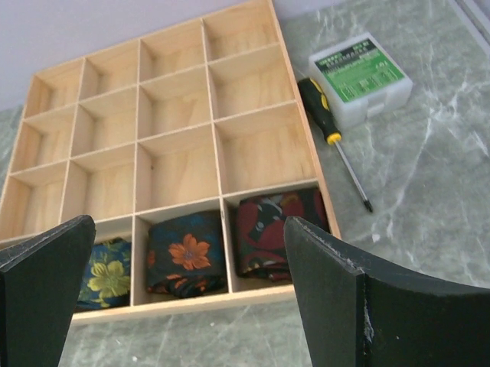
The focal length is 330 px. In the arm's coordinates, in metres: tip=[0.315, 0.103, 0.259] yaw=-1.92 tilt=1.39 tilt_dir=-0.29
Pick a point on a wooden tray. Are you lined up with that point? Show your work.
Wooden tray: pixel (137, 115)
Spot straight below the gripper: (272, 308)
Gap right in the picture ≈ -0.158 m
Gap up in the picture ≈ 0.265 m
Picture right, in the arm's axes = (cos(yaw), sin(yaw)) = (cos(-1.92), sin(-1.92)) = (-0.342, -0.940)
Picture up, in the arm's axes = (-sin(yaw), cos(yaw)) = (0.940, -0.342)
Move = gap right * picture right + gap up * picture up = -0.158 * (-0.342, -0.940) + 0.265 * (0.940, -0.342) = (0.303, 0.058) m
New position = tip + move = (0.315, 0.103) + (0.303, 0.058) = (0.618, 0.161) m
Distance to move = sqrt(0.303^2 + 0.058^2) = 0.309 m
Lined up (within 0.02 m)? 0.309 >= 0.02, so no
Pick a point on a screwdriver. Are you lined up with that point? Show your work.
Screwdriver: pixel (315, 102)
Spot straight below the gripper: (272, 308)
Gap right in the picture ≈ 0.085 m
Gap up in the picture ≈ 0.243 m
Picture right, in the arm's axes = (cos(yaw), sin(yaw)) = (cos(-1.92), sin(-1.92)) = (-0.342, -0.940)
Picture up, in the arm's axes = (-sin(yaw), cos(yaw)) = (0.940, -0.342)
Move = gap right * picture right + gap up * picture up = 0.085 * (-0.342, -0.940) + 0.243 * (0.940, -0.342) = (0.199, -0.163) m
New position = tip + move = (0.315, 0.103) + (0.199, -0.163) = (0.514, -0.060) m
Distance to move = sqrt(0.199^2 + (-0.163)^2) = 0.257 m
Lined up (within 0.02 m)? 0.257 >= 0.02, so no
